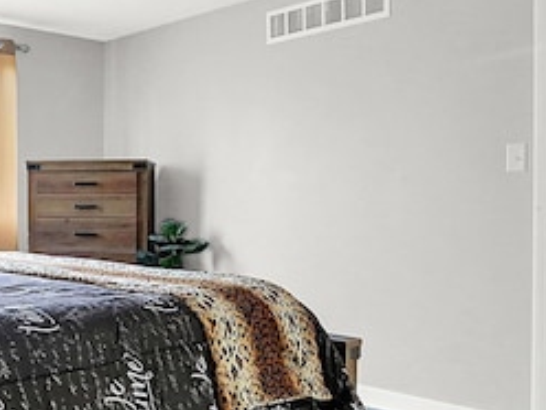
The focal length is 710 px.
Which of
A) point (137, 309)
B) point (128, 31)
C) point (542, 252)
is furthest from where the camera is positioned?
point (128, 31)

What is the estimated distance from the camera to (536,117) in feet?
11.4

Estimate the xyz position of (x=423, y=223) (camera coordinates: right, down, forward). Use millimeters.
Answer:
(723, 91, 3814)

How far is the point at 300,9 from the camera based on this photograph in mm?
4297

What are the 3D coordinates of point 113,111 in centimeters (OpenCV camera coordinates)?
(-125, -74, 547)

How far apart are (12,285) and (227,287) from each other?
2.23ft

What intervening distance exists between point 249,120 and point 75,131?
5.02 feet

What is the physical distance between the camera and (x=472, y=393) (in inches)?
144

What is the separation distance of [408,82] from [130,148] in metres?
2.31

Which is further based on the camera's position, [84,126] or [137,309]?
[84,126]

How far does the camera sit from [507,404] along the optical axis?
11.6 ft

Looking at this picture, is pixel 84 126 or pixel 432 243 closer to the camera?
pixel 432 243

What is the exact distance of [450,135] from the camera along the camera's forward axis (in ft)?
12.2

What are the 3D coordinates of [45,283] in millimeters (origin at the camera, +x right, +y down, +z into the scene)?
(-746, 257, 2252)

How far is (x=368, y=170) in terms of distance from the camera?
13.2ft

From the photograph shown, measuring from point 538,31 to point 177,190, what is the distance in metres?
2.47

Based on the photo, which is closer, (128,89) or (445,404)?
(445,404)

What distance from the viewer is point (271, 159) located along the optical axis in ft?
14.6

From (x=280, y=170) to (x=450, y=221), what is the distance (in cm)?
109

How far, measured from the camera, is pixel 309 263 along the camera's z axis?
168 inches

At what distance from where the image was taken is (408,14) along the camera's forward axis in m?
3.86

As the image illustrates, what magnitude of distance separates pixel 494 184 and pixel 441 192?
0.25m

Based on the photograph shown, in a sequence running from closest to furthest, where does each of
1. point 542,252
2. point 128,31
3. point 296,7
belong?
1. point 542,252
2. point 296,7
3. point 128,31
